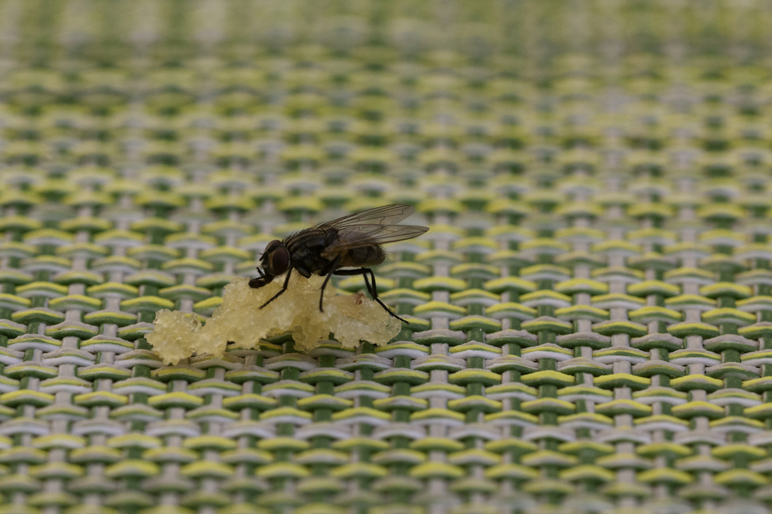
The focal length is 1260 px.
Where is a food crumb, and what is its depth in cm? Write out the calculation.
Position in the image: (274, 320)
Edge pixels: (147, 336), (399, 320)
Size in the image = √((399 - 147)² + (336 - 320)²) = 253 px
Physical size ≈ 1.0 cm
Distance from the camera = focal length · physical size / size in the image = 1260 · 1.0 / 253 = 5.0 cm
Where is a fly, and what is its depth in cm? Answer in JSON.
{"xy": [337, 249], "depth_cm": 5.3}
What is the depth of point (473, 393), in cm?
5.1
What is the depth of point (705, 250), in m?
0.059
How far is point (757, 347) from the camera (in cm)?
5.4
